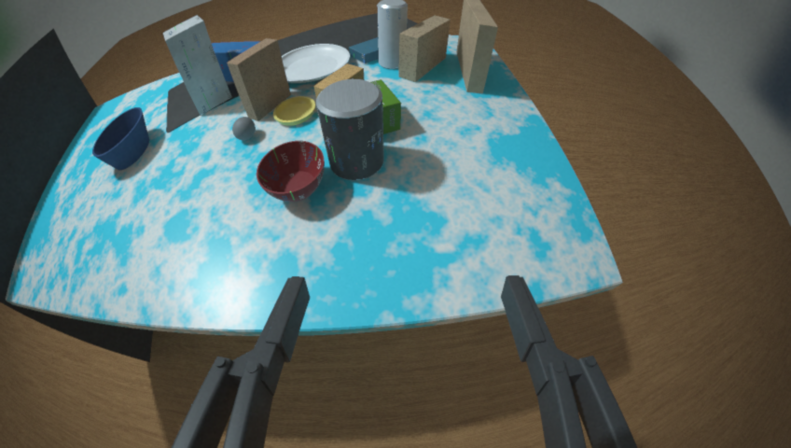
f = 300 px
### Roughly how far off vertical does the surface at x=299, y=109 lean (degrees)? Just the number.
89

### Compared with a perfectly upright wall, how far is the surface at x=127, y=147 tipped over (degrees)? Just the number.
16

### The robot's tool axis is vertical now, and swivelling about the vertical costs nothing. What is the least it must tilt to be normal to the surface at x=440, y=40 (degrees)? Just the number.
90

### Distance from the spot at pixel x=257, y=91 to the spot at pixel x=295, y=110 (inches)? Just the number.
2.9

